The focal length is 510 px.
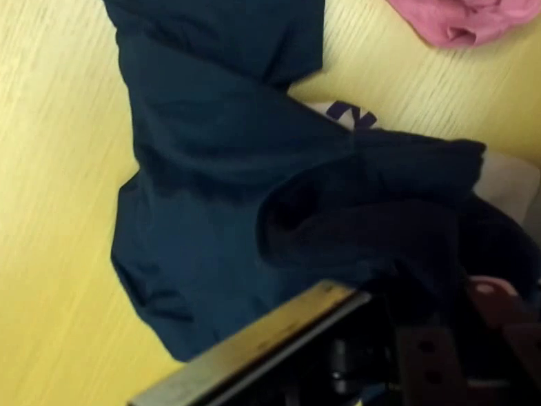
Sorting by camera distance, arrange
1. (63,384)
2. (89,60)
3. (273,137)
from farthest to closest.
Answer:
1. (63,384)
2. (89,60)
3. (273,137)

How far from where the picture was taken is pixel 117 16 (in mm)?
368

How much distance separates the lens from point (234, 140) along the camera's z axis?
331 millimetres

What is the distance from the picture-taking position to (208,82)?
33.8 cm

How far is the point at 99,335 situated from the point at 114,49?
0.803 ft

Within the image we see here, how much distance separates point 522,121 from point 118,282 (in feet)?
1.176

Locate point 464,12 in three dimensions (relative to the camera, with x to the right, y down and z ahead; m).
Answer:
(0.132, -0.131, 0.337)

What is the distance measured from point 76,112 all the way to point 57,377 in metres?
0.243

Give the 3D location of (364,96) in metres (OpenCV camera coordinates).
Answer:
(0.072, -0.082, 0.383)

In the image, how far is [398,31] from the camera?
36.7cm

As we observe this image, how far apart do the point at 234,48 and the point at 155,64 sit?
53 mm

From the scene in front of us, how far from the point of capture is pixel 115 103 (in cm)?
41.4

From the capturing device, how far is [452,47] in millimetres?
355

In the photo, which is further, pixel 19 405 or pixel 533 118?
pixel 19 405

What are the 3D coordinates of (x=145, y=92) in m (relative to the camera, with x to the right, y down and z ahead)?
(-0.083, -0.075, 0.359)

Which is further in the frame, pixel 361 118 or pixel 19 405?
pixel 19 405

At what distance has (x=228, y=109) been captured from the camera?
332 millimetres

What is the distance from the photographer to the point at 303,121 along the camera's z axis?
1.048 feet

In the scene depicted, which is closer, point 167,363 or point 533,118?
point 533,118

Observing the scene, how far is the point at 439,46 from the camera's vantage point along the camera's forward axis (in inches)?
14.07

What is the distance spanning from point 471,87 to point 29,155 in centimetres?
35.2

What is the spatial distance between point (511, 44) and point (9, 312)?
47.0 cm

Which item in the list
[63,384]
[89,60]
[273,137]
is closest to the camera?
[273,137]
